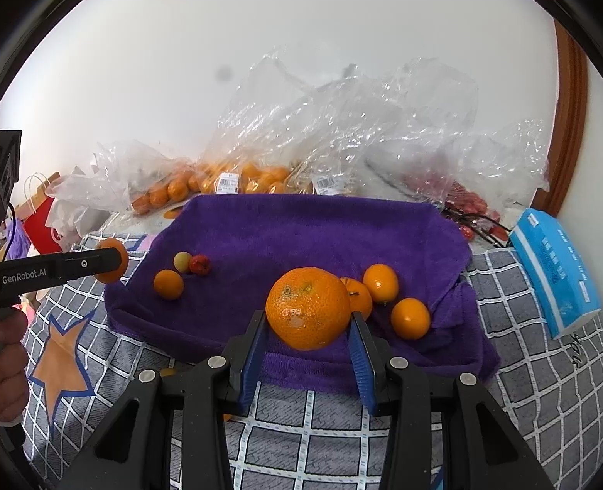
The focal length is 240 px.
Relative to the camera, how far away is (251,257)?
26.1cm

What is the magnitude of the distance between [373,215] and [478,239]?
0.496 ft

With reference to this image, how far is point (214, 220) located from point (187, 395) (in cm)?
27.3

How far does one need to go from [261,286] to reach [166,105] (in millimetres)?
431

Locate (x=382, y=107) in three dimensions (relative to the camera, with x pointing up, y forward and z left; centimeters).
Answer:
(16.1, 23.2, -9.2)

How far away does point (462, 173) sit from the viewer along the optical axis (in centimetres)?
30.7

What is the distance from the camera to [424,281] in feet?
0.70

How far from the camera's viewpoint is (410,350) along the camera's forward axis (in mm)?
162

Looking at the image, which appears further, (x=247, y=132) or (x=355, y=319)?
(x=247, y=132)

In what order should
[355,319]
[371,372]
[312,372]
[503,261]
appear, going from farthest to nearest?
1. [503,261]
2. [312,372]
3. [355,319]
4. [371,372]

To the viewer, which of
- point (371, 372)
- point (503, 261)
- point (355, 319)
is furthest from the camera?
point (503, 261)

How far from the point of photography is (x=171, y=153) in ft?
1.46

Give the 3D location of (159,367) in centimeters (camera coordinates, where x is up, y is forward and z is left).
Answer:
(-11.0, 16.9, 13.1)

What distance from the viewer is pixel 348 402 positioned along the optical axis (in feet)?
0.47

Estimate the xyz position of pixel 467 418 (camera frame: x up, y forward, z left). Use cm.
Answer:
(-5.0, 4.2, -4.9)

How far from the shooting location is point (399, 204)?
0.27m

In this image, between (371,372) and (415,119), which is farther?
(415,119)

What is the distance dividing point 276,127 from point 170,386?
349 millimetres

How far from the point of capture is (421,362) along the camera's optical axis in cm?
15.1

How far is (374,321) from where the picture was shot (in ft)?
0.62

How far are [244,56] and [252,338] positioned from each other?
424mm

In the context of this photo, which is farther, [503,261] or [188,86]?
[188,86]
